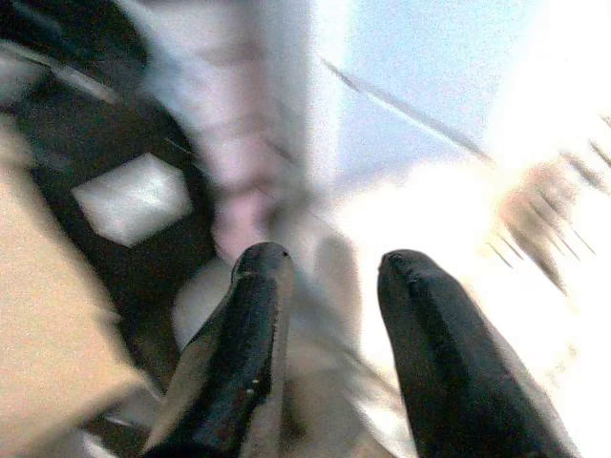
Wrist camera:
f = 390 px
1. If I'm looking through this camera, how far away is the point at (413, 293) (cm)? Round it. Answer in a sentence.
The depth is 8 centimeters.
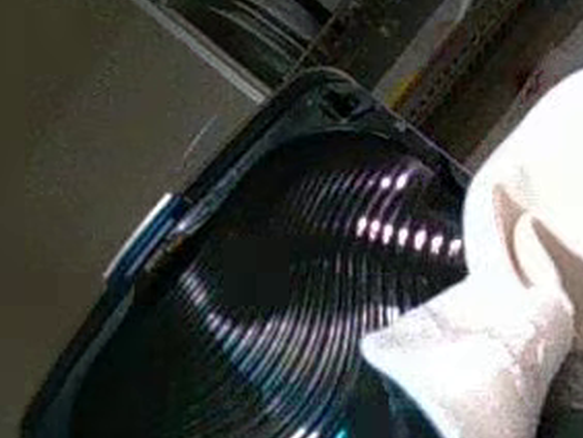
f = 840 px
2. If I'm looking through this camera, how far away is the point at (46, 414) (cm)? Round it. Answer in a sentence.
The depth is 85 centimeters.
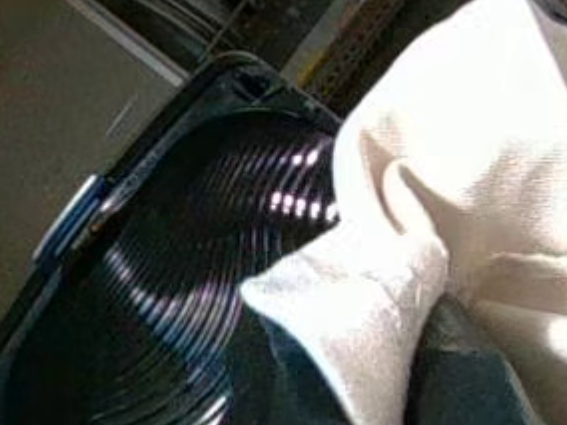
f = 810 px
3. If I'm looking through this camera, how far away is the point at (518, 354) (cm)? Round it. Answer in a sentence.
The depth is 9 centimeters.
